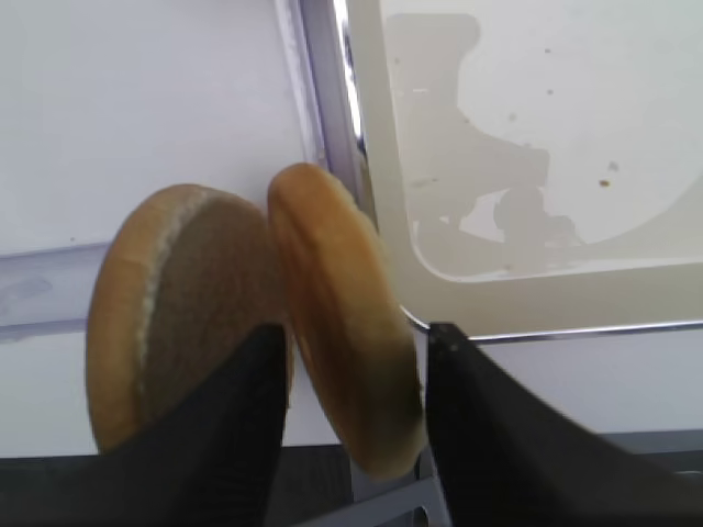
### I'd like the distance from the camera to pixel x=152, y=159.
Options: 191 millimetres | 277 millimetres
191 millimetres

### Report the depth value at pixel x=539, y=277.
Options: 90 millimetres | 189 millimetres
189 millimetres

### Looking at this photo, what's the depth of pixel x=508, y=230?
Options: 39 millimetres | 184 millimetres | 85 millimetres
184 millimetres

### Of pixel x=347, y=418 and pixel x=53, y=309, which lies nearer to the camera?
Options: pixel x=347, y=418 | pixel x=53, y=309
pixel x=347, y=418

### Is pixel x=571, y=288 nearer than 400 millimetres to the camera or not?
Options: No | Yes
Yes

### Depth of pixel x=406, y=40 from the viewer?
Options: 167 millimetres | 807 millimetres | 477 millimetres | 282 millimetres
167 millimetres

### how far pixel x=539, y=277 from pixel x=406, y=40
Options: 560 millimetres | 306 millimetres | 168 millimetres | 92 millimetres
92 millimetres

